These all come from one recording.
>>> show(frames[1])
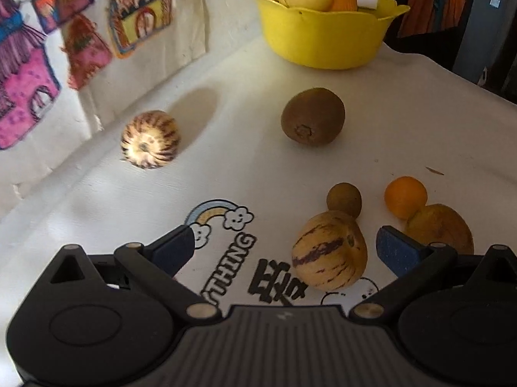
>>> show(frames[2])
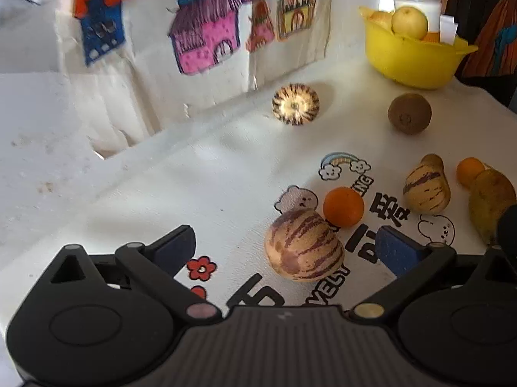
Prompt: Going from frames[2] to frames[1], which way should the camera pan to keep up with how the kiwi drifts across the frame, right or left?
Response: left

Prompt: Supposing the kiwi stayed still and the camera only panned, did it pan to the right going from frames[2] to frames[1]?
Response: yes

